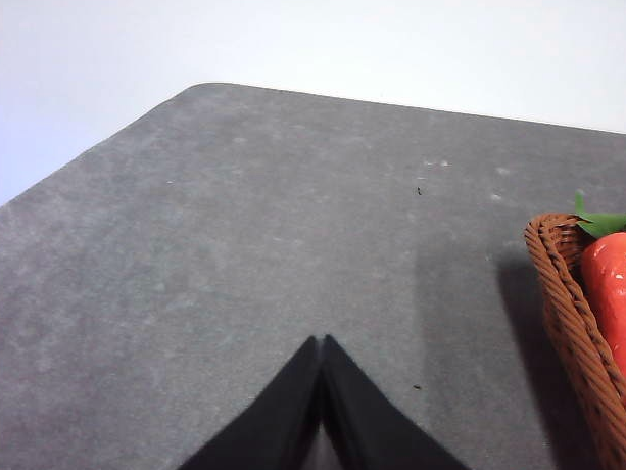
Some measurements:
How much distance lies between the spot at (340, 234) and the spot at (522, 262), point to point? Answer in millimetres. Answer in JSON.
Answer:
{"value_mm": 153}
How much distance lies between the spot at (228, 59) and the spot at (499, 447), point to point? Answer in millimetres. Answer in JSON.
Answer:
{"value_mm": 666}
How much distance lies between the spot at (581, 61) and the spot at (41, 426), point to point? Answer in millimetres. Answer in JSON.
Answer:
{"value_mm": 747}
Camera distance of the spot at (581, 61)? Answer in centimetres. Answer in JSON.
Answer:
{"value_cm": 65.2}
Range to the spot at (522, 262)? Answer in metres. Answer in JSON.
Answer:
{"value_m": 0.382}
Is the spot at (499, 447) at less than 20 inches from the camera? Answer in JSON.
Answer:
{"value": true}
